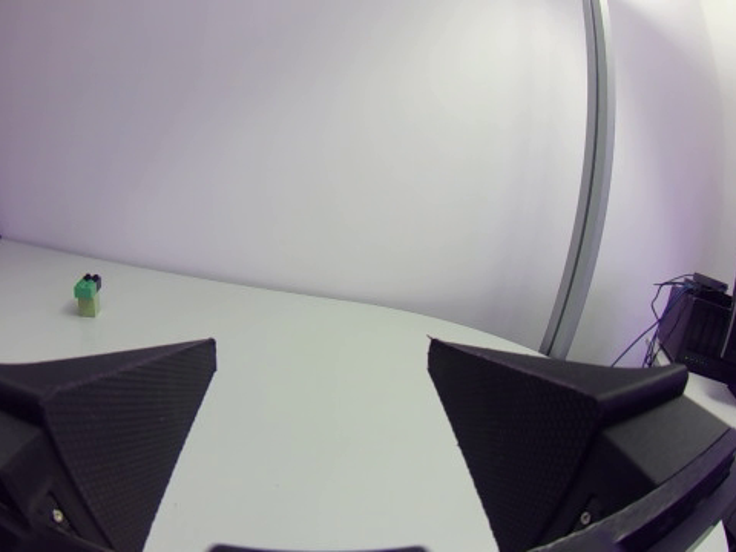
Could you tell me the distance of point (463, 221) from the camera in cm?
82.0

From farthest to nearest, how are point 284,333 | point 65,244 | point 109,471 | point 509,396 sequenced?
point 65,244, point 284,333, point 509,396, point 109,471

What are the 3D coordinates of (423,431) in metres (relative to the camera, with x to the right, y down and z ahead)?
(0.068, 0.180, 0.375)

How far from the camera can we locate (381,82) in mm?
705

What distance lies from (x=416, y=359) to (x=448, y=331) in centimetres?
17.9

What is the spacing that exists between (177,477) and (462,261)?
76.2cm

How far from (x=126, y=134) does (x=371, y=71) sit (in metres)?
0.607

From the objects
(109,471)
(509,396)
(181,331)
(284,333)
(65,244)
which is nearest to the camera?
(109,471)

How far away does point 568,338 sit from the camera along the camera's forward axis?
2.134 feet

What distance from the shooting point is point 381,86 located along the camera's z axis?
70.8 centimetres

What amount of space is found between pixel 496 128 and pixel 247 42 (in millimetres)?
628

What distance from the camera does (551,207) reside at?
0.844m

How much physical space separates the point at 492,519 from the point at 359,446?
0.944 feet

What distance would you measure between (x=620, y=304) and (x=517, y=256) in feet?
1.618

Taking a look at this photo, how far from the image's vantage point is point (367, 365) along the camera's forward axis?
51.5 cm

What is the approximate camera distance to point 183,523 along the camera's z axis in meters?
0.184

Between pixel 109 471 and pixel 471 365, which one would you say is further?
pixel 471 365

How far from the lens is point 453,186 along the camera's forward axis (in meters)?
0.793

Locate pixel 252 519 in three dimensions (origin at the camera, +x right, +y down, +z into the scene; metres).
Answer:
(-0.082, 0.191, 0.212)

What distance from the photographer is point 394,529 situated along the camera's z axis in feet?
0.756

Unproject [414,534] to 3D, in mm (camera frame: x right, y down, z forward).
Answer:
(45, 211, 227)

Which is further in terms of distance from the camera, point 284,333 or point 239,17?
point 239,17

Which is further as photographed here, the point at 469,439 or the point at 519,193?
the point at 519,193
